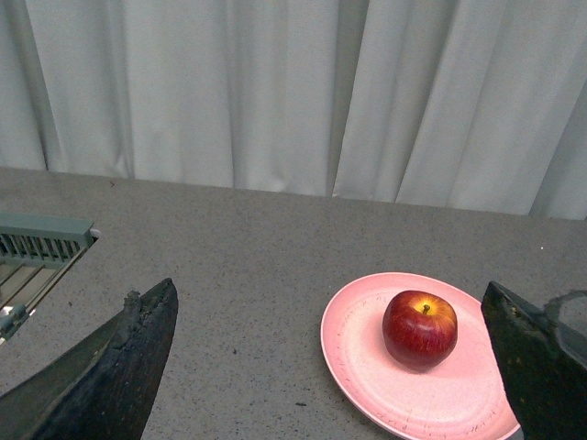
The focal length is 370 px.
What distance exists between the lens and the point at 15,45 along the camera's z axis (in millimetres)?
644

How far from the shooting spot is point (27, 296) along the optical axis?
544 mm

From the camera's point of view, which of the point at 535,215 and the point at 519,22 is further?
the point at 535,215

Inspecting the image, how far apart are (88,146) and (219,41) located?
1.132 feet

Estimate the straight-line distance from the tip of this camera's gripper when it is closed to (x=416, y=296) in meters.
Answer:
0.327

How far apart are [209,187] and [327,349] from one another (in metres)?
0.450

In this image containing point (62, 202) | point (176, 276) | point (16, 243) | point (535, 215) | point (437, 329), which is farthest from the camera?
point (535, 215)

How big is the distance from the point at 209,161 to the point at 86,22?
11.85 inches

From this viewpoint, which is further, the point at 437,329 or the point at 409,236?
the point at 409,236

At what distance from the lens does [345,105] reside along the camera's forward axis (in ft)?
2.127

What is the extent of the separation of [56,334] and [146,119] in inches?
16.36

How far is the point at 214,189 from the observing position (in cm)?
73.3

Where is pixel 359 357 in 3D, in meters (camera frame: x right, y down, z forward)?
(0.075, 0.149, 0.412)

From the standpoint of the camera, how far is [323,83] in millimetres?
616

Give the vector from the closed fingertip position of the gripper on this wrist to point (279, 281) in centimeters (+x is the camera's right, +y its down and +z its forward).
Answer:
(-2.9, 6.1, 41.8)

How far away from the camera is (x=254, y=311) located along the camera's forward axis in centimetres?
47.0

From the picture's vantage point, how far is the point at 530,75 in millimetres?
588

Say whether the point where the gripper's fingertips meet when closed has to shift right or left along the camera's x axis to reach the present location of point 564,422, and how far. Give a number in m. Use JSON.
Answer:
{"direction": "right", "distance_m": 0.044}

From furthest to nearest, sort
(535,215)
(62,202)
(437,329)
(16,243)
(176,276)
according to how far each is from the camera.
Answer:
(535,215), (62,202), (16,243), (176,276), (437,329)

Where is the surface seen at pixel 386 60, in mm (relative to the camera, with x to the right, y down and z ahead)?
(151, -266, 586)

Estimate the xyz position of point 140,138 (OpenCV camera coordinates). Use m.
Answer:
(-0.294, -0.169, 0.706)

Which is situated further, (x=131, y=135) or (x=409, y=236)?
(x=131, y=135)

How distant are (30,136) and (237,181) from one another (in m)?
0.424

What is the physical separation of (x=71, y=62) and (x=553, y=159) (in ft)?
2.915

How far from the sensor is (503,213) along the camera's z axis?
2.391 ft

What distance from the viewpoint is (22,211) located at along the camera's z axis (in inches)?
25.01

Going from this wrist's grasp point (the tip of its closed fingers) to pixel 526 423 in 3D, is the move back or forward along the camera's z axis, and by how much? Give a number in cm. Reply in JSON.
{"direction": "back", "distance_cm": 2.0}
